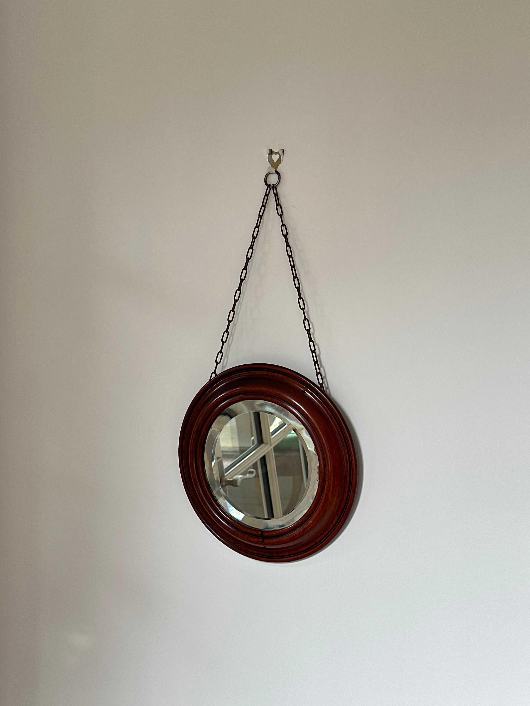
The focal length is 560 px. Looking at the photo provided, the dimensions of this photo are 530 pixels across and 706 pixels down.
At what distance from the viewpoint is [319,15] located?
42.2 inches

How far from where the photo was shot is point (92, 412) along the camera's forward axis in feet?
4.22

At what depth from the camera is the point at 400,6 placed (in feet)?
3.33

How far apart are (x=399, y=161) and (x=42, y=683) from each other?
1425mm

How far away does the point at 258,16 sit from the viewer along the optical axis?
1118 mm

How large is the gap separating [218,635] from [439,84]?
115 centimetres

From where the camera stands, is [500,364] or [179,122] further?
[179,122]

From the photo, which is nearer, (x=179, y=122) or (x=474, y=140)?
(x=474, y=140)

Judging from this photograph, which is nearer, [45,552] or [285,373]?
[285,373]

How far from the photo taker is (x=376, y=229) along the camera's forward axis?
3.41ft

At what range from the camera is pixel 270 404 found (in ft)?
3.57

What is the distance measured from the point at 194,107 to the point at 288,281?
1.41 ft

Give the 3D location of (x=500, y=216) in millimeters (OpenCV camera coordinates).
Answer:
(407, -236, 968)

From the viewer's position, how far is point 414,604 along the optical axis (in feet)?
3.32

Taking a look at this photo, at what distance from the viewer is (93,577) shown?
1286 mm

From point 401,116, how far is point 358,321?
38 cm

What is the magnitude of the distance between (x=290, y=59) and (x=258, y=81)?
0.07m

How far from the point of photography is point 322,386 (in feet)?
3.52

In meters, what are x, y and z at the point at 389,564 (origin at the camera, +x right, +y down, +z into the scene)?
(0.23, 0.39, 1.03)

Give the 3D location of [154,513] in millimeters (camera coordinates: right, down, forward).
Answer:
(-244, 355, 1227)

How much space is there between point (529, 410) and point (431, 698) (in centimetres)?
55
